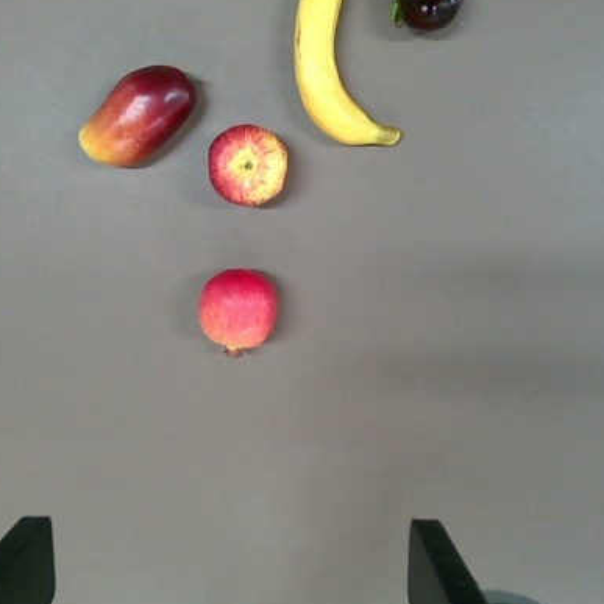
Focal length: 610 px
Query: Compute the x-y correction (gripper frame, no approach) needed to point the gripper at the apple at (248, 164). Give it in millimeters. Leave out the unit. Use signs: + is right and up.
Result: -8, 169
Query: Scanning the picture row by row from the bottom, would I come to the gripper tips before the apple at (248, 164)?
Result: yes
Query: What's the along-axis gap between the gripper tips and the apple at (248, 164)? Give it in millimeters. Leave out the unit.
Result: 395
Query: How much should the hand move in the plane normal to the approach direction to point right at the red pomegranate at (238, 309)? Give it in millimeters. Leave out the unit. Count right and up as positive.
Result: -19, 38
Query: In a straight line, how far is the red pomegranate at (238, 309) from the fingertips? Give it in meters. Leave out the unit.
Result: 0.411
